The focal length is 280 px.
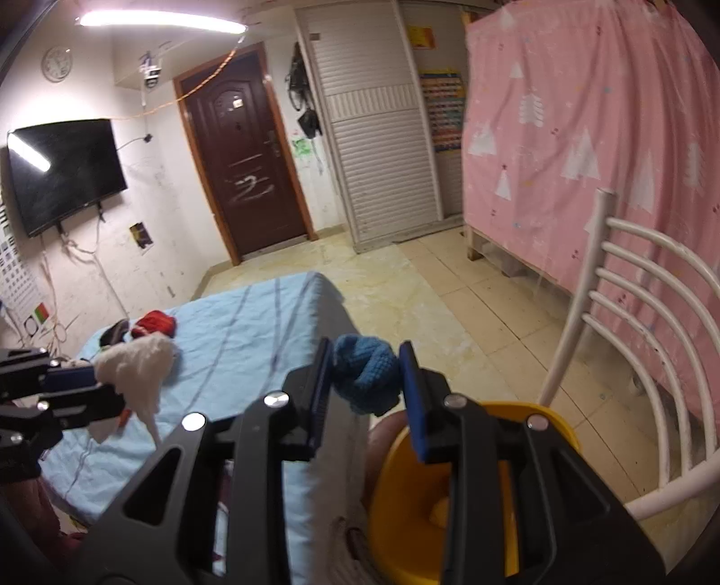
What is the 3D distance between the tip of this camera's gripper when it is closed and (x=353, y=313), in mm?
1435

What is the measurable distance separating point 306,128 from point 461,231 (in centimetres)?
143.9

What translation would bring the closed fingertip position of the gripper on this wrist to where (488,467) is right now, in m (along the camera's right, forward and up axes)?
(0.029, -0.078, -0.008)

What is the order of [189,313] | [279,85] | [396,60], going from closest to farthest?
[189,313] < [396,60] < [279,85]

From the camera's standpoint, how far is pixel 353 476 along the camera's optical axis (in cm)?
25.3

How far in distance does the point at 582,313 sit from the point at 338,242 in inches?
89.96

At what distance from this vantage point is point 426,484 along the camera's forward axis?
0.342 meters

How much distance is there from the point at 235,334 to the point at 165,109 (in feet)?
9.046

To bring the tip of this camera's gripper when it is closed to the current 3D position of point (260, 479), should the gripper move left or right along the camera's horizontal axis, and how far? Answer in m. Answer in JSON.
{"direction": "left", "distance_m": 0.025}

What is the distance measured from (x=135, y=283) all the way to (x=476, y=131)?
7.400 ft

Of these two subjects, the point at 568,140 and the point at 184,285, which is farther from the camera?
the point at 184,285

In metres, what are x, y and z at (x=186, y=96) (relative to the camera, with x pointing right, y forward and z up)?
(-1.663, 1.730, 1.739)

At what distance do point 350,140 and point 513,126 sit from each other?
1119 millimetres

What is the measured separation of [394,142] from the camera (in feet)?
5.977

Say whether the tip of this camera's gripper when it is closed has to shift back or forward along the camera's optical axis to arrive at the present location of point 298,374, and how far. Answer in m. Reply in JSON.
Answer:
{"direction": "back", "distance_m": 0.033}

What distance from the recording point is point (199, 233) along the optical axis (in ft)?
7.759

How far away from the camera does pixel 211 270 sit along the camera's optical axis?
255.1 cm

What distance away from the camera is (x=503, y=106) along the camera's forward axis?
102.7cm

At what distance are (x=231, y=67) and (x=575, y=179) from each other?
275.8 cm

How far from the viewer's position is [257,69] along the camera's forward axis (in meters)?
1.813

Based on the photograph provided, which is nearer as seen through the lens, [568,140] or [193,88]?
[568,140]

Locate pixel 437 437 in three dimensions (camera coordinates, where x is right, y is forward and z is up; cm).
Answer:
(2.1, 6.9, -4.4)

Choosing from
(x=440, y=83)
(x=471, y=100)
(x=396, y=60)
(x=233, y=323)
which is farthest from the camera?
(x=440, y=83)

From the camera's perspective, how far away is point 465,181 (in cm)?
148.7

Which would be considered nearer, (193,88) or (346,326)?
(346,326)

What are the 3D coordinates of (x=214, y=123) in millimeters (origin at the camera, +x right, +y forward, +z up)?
(-1385, 1975, 1477)

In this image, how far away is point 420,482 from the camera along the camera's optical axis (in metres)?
0.326
